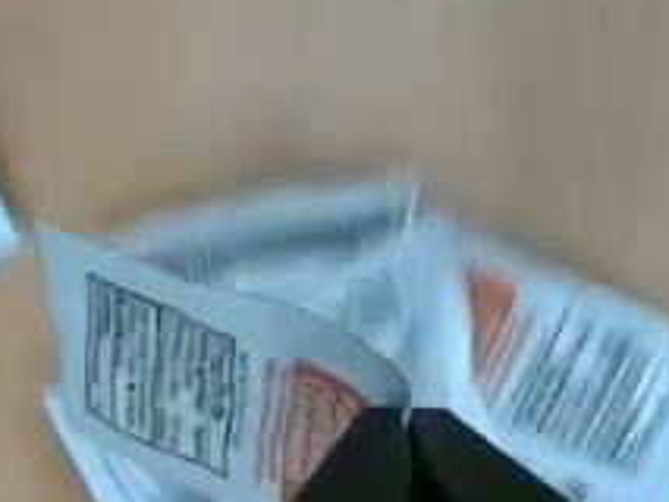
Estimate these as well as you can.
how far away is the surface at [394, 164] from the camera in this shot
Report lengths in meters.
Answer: In this image, the depth of the surface at [394, 164] is roughly 0.185 meters.
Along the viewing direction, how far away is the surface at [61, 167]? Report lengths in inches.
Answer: Looking through the camera, the surface at [61, 167] is about 7.5 inches away.
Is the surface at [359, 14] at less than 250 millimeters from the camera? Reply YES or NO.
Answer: YES
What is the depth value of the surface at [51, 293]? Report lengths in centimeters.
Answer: The z-distance from the camera to the surface at [51, 293] is 18.6 centimeters.
